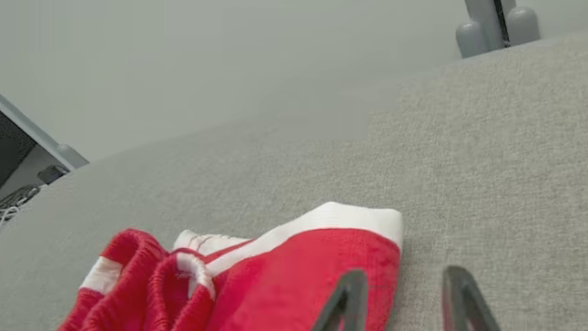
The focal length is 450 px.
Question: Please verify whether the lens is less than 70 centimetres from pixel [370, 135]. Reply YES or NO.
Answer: YES

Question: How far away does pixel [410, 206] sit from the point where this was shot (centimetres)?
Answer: 23.0 centimetres

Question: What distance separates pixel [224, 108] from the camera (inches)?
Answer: 34.8 inches

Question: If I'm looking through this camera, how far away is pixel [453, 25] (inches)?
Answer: 23.8 inches

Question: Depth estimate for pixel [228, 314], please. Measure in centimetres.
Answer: 19.4 centimetres

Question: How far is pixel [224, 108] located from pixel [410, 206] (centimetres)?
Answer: 69.2 centimetres

